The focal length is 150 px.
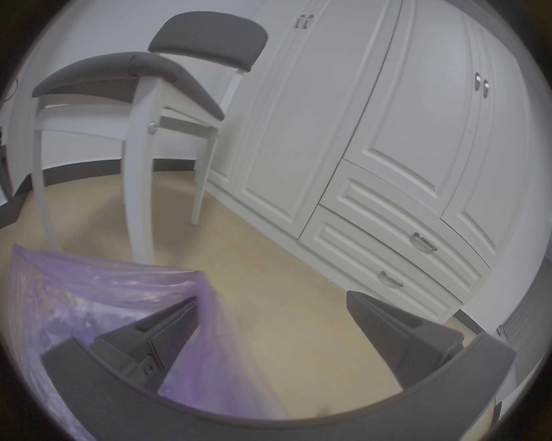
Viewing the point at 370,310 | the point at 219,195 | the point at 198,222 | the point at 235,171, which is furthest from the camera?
the point at 219,195

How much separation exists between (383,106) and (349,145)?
0.19m

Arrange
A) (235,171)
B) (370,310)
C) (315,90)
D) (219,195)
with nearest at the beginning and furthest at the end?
(370,310)
(315,90)
(235,171)
(219,195)

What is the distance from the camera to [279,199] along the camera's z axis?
62.0 cm

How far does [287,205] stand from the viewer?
60.8cm

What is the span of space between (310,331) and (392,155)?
1.964 ft

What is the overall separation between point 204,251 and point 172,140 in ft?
2.82

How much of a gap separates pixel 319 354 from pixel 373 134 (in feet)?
2.22

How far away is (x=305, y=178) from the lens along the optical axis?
545 mm

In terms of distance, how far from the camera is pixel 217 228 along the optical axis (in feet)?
2.03

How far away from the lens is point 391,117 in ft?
1.14

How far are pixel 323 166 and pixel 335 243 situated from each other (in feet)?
0.96

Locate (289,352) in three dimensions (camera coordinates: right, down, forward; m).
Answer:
(0.035, 0.326, 0.295)

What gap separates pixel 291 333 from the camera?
1.130 ft

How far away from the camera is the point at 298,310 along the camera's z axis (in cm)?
42.0

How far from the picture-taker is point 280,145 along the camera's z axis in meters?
0.56

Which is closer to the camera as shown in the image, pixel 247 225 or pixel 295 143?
pixel 295 143

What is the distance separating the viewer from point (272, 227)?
0.68 meters

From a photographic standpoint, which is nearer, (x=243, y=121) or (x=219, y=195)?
(x=243, y=121)

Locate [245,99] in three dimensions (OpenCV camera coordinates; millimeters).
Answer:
(-145, -576, 580)

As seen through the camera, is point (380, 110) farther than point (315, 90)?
No

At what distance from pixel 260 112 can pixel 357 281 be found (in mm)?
830

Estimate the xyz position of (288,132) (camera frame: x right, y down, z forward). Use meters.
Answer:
(0.048, -0.348, 0.532)
